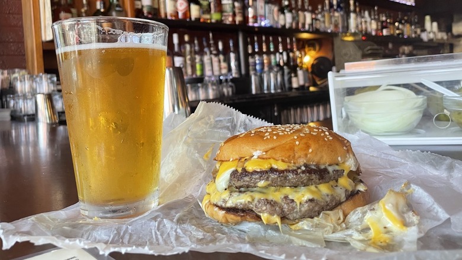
Could you estimate how far the beef patty at pixel (288, 206) is from the camera (centimetres)? Say it as you would aloud.
forty-five centimetres
Tell me how far it is between the drinking glass at pixel (112, 111) and the beef patty at pixel (288, 206). (Unit: centimetres) Say it as you would aloud.
fourteen centimetres
If I'm looking through this camera, how far away is the drinking glass at pixel (112, 111) (centimetres)? Say it as you would aloud.
forty-four centimetres
How far away from the viewer does the bottom bun at pixel (255, 218) sit (centimetres)? Say it as you would aloud.
forty-four centimetres
From the camera, how far is the top bun at pixel (289, 146) (centimetres)? Say it as you would aloud.
forty-six centimetres
Quick one: depth of the point at (265, 161) (centimetres)? Say it as you would aloud.
forty-six centimetres
Estimate the distance that separates the bottom bun at pixel (255, 218) and the top bun at pixel (289, 146). (Unit: centimetres) Say it as you would aloud.
six centimetres
